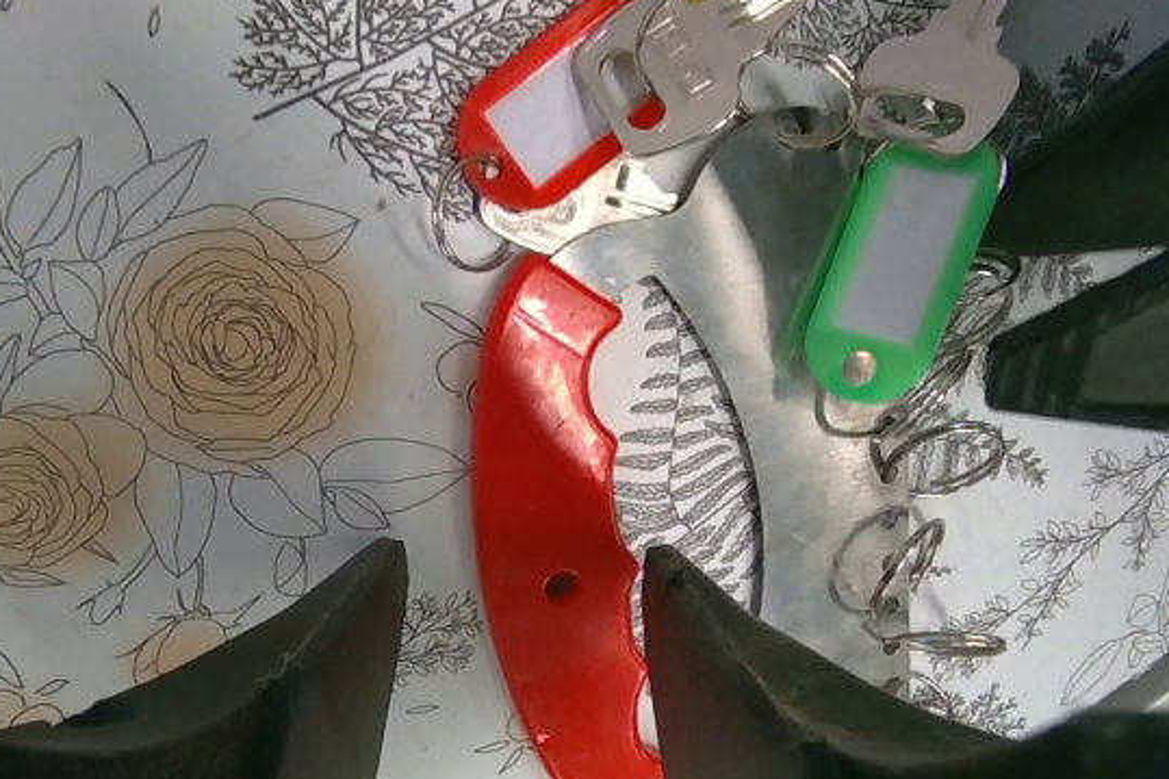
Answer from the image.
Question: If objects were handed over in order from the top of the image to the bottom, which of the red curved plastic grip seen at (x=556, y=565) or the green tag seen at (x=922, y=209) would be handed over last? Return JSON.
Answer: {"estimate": "the red curved plastic grip"}

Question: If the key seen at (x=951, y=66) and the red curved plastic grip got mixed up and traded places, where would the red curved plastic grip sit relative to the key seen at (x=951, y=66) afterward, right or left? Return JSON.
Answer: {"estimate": "right"}

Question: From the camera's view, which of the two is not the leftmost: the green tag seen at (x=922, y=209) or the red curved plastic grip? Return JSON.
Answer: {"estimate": "the green tag"}

